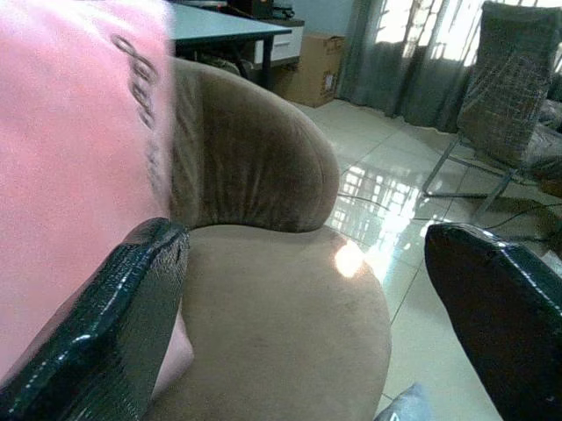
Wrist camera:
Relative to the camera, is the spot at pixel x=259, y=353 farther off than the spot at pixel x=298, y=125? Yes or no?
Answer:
No
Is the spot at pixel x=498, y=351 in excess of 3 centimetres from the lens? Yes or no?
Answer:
Yes
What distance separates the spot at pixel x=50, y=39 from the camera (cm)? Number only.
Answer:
19
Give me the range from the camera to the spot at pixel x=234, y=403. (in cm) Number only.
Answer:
44
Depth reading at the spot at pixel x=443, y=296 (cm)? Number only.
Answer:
10
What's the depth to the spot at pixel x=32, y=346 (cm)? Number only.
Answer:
6
